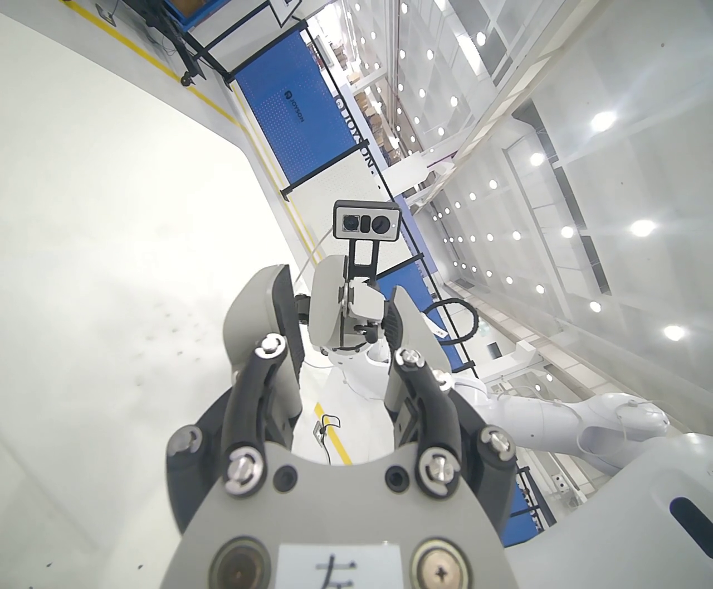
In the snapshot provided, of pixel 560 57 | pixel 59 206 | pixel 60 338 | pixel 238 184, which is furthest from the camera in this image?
pixel 560 57

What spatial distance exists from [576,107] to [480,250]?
386.5 centimetres

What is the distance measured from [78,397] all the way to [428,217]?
291.42 inches

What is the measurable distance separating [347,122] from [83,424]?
3.32 meters

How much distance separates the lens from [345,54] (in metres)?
6.11

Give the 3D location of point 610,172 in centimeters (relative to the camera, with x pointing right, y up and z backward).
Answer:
(323.4, 150.2, -301.0)

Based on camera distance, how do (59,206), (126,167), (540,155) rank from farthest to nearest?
(540,155) > (126,167) > (59,206)

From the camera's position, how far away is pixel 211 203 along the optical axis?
0.43 metres

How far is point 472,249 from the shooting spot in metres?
6.92

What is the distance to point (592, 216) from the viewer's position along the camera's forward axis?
354.2cm

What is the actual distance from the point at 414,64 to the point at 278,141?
4525mm

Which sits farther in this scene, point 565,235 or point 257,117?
point 565,235

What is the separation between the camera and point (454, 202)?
21.967 feet

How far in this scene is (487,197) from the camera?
5.55 m

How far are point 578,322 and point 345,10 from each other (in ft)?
27.25

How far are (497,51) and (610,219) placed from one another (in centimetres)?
290.9

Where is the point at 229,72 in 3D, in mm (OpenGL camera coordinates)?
(-1245, 2366, -2702)

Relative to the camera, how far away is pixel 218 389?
0.990 ft

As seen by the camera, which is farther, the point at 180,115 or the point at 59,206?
the point at 180,115

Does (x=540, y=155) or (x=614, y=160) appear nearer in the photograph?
(x=614, y=160)

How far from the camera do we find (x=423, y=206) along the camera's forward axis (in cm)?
680.8

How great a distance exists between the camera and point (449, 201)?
6716 mm

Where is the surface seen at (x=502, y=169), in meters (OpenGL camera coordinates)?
(2.888, 2.304, -4.788)
